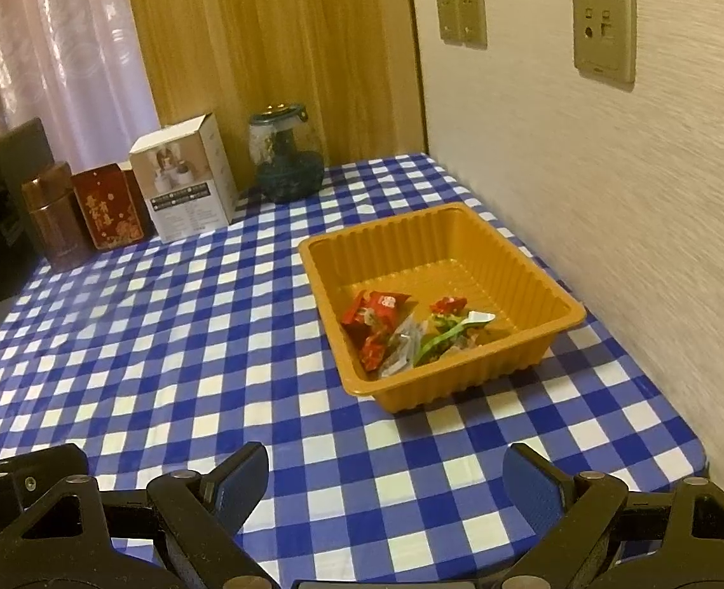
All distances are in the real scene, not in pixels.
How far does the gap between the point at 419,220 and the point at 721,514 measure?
0.533 m

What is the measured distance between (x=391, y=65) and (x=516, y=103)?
39.7 cm

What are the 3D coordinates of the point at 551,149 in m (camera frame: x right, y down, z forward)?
(0.209, -0.166, 0.487)

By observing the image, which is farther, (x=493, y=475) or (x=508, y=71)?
(x=508, y=71)

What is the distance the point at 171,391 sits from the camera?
0.481m

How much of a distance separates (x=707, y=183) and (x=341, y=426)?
35.8 centimetres

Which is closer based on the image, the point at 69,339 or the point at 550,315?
the point at 550,315

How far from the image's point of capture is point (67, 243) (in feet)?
2.556

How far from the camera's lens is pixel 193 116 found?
0.826 meters

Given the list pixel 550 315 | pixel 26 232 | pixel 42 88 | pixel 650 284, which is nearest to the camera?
pixel 650 284

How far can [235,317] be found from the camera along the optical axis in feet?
1.890

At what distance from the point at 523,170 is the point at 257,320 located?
38.2cm

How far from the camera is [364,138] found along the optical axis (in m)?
0.923

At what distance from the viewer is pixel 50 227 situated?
29.59 inches

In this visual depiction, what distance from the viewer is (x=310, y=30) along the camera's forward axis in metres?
0.784

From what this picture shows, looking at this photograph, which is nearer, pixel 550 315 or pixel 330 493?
pixel 330 493

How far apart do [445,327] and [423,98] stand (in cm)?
60.6

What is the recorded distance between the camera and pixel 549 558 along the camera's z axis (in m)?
0.059

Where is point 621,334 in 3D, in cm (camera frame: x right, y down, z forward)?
(26.1, 3.7, 42.8)

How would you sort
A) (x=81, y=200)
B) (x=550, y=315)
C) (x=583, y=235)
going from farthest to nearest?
(x=81, y=200) > (x=583, y=235) > (x=550, y=315)

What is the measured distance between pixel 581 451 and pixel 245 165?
0.791m

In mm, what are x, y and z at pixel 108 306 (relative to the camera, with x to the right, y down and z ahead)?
(-391, 11, 661)

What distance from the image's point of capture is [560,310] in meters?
0.399
